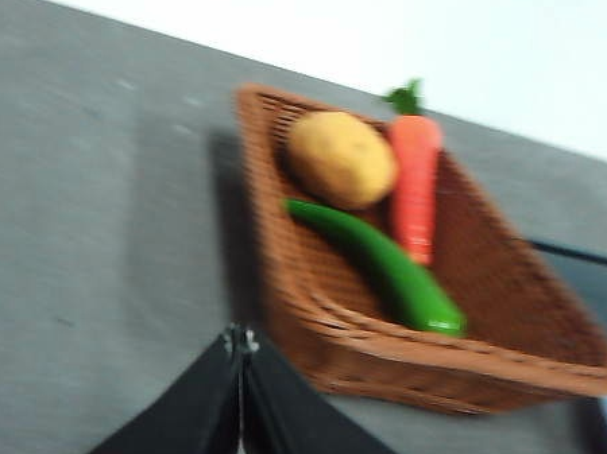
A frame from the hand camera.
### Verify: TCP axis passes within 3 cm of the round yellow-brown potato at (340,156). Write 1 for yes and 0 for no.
0

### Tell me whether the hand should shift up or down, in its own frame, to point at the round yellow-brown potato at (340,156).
It's down.

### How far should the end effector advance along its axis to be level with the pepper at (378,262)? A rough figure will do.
About 24 cm, forward only.

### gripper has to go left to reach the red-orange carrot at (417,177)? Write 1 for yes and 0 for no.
0

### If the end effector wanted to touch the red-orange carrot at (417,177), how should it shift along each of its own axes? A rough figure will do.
It's 13 cm right, 6 cm down and 33 cm forward in the gripper's frame.

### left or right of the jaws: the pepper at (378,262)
Confirmed: right.

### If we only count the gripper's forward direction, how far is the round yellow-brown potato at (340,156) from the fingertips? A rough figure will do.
32 cm in the pointing direction.

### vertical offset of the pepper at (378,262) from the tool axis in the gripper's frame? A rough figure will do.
The up/down move of the end effector in its own frame that lines it up with the pepper at (378,262) is 8 cm down.

